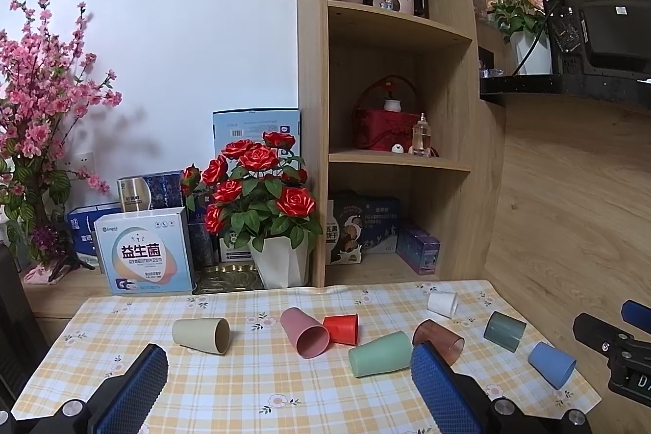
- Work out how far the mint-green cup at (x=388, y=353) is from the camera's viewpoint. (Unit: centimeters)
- Roughly 48.8 centimeters from the viewpoint.
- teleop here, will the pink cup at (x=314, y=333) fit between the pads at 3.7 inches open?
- Yes.
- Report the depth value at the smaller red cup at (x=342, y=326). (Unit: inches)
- Estimated at 22.6 inches.
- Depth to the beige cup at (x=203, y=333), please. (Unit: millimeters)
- Close to 541 millimeters.
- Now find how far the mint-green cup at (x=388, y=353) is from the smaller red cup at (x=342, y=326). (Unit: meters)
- Straight line: 0.114 meters.
